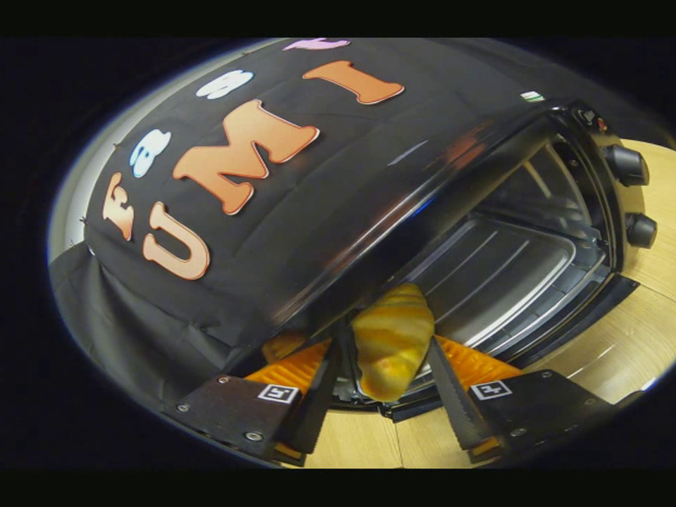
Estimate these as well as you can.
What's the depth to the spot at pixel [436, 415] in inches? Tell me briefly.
Roughly 6.4 inches.

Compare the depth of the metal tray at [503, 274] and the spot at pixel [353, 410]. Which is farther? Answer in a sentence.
The spot at pixel [353, 410] is more distant.

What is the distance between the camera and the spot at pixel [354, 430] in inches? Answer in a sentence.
That's 9.0 inches.

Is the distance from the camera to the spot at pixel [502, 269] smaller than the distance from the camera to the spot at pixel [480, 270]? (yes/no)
yes

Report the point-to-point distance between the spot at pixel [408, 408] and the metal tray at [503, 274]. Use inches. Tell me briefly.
Somewhere around 7.0 inches.

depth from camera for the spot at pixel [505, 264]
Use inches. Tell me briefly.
Around 5.9 inches.

